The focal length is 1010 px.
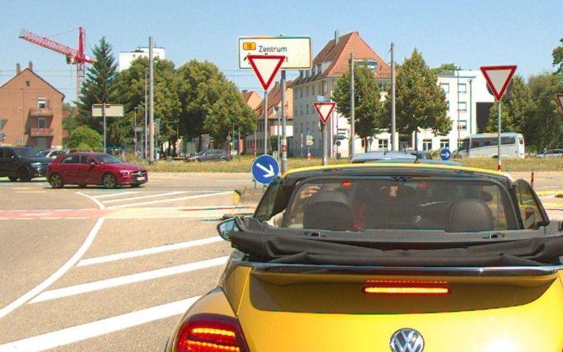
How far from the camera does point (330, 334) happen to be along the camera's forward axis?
3364 millimetres

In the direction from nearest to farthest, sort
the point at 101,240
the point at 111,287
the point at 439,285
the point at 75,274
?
the point at 439,285, the point at 111,287, the point at 75,274, the point at 101,240

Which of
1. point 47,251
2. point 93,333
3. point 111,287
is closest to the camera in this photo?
point 93,333

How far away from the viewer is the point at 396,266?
3.57 m

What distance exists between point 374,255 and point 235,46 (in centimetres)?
2202

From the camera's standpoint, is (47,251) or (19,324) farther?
(47,251)

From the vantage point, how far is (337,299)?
343cm

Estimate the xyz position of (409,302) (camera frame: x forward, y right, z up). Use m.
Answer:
(3.40, 0.43, -0.41)

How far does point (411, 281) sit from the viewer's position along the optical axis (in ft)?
11.1

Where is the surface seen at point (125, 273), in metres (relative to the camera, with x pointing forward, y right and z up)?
(13.30, -1.97, -1.18)

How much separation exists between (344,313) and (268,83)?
18.2 meters

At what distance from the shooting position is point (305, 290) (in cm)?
350

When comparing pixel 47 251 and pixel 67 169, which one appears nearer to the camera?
pixel 47 251

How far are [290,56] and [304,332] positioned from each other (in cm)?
2246

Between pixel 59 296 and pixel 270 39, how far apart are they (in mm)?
15066

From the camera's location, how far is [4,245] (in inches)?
734

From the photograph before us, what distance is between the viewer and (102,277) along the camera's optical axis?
13013mm

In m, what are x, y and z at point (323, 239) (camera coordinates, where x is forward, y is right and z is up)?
(3.79, 0.16, -0.23)

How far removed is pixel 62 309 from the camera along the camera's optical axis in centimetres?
1045

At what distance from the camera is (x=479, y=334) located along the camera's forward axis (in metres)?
3.28

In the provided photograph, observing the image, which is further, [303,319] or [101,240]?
[101,240]

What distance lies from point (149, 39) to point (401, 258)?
69.5m

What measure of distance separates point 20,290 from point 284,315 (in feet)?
29.7
